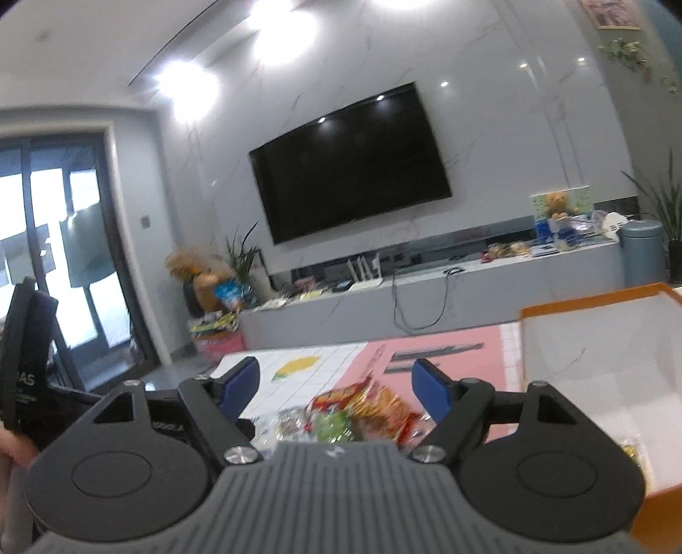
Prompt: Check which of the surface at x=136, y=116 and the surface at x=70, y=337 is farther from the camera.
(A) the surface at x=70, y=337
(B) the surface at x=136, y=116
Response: B

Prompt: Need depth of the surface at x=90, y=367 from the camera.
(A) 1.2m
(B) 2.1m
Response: B

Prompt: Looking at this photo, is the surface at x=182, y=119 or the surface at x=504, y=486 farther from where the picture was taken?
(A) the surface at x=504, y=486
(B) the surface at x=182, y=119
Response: B

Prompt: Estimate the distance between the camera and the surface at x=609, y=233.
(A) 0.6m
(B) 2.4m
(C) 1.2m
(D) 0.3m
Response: C

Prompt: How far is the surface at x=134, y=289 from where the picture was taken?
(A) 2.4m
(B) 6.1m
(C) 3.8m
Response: A

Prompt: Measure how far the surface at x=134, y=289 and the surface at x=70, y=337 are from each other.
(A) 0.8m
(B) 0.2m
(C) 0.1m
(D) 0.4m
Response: A

